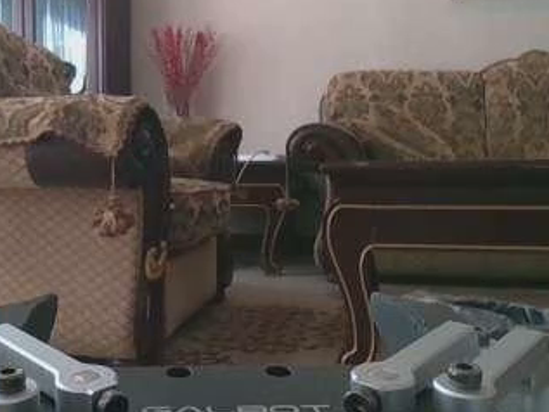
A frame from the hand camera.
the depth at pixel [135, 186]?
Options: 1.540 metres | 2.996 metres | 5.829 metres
1.540 metres
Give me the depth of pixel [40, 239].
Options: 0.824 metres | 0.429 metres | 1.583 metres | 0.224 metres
1.583 metres
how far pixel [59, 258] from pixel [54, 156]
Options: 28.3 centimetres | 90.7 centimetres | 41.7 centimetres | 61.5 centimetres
28.3 centimetres
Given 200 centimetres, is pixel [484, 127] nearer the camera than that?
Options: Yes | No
No
